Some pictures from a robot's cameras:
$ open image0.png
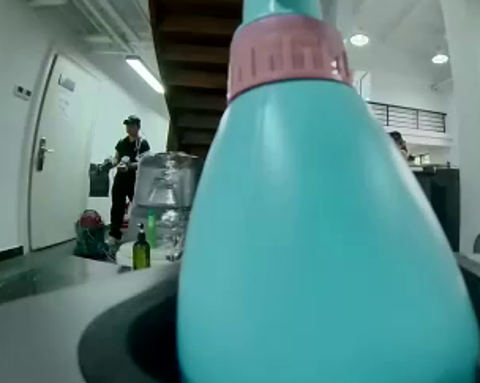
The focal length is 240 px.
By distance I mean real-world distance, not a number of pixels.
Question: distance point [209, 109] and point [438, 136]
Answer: roughly 6.51 meters

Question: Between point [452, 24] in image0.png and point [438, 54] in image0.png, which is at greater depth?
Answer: point [438, 54] in image0.png

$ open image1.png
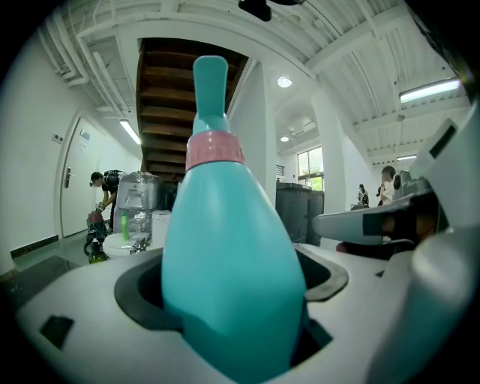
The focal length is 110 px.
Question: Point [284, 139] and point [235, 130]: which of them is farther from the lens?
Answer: point [284, 139]

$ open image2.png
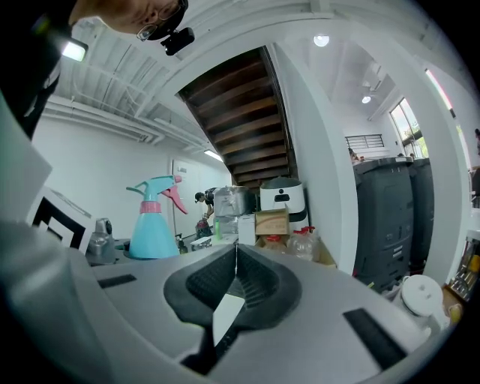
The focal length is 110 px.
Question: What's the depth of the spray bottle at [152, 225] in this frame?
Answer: roughly 0.13 meters

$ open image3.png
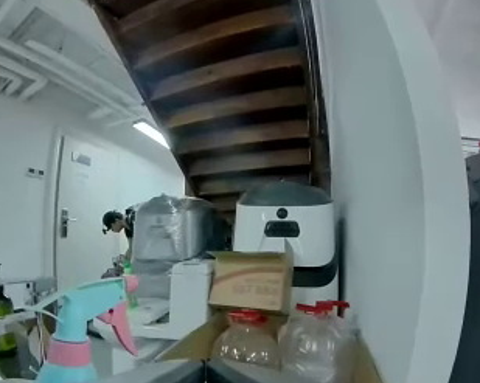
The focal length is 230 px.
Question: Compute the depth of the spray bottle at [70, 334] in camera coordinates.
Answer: roughly 0.11 meters

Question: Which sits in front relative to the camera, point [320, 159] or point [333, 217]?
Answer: point [333, 217]

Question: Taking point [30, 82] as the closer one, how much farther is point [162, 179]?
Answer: roughly 2.21 meters

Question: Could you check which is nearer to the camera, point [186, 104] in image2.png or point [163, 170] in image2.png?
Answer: point [186, 104] in image2.png

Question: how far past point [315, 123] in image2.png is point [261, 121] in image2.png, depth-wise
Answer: roughly 0.95 meters

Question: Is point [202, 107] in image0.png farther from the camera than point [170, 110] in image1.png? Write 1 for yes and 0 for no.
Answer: 1

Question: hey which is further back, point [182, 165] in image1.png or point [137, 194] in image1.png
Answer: point [182, 165] in image1.png

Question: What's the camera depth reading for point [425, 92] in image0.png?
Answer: roughly 5.01 meters

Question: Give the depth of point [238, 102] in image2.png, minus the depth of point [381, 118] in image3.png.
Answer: 0.77 meters

